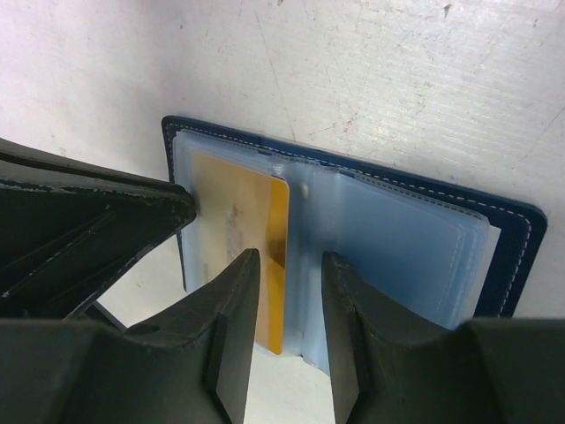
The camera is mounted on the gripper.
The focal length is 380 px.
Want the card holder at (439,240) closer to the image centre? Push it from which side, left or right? right
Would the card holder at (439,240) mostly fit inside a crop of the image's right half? yes
